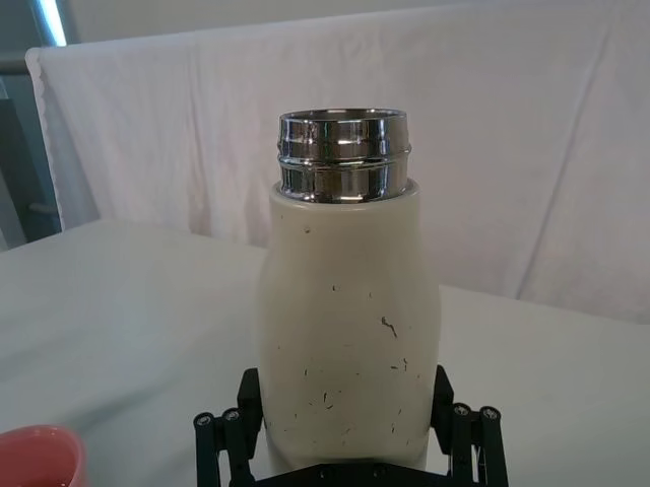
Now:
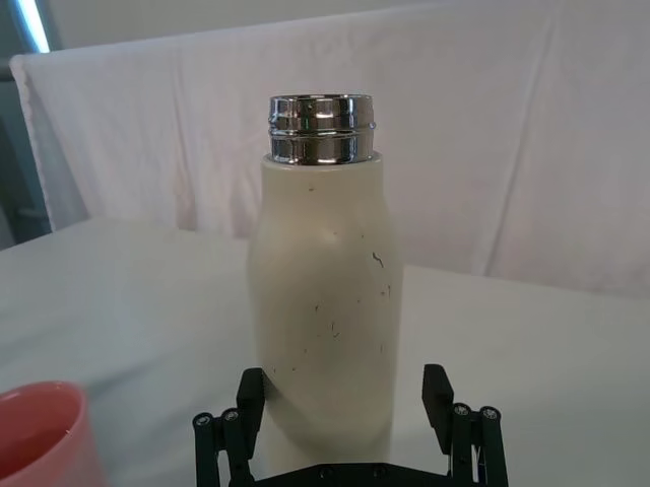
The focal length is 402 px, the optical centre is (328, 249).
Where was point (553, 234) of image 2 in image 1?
[595, 257]
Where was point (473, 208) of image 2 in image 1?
[508, 225]
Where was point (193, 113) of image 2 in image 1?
[210, 113]
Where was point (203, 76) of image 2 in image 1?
[223, 75]
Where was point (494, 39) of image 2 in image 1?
[541, 43]
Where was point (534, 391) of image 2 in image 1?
[588, 442]
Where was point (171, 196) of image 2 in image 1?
[184, 198]
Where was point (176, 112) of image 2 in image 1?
[192, 111]
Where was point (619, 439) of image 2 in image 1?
out of view
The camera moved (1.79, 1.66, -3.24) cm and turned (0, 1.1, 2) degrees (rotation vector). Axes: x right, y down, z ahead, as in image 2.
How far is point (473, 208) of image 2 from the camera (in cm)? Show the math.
Same point in image 1: (508, 225)
Lens distortion: small
Corrected for the turn = (508, 225) rotated by (0, -1.1, -2) degrees = (498, 219)
Shift in x = 498 - 473 = 25 px
Pixels from centre = 498 - 328 = 170 px
Depth = (focal length * move right - pixels from centre * move ahead) / shift = (402 * 1.79 - 170 * (-3.24)) / 25 = (719.58 - (-550.8)) / 25 = 1270.38 / 25 = 50.8 cm
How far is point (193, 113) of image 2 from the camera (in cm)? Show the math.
Same point in image 1: (210, 113)
Lens distortion: small
Corrected for the turn = (210, 113) rotated by (0, -1.1, -2) degrees = (197, 117)
Shift in x = 197 - 193 = 4 px, too small to triangulate
Depth by eye: about 66.6 cm
